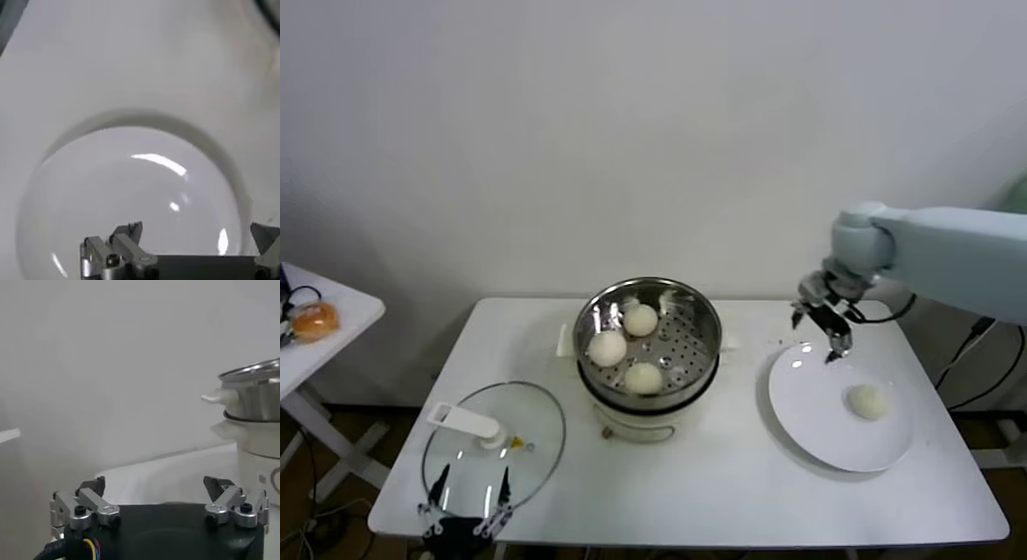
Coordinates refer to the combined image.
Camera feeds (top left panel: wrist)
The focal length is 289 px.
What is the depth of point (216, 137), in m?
0.432
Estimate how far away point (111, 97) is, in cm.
40.5
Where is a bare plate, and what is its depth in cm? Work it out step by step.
Location: (129, 191)
Edges: (17, 232), (224, 177)
Size in the image = √((224 − 17)² + (232 − 177)²) = 214 px
Actual size ≈ 30.7 cm
Distance from the camera = focal length × actual size ÷ size in the image = 289 × 30.7 ÷ 214 = 41.5 cm
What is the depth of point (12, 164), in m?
0.398
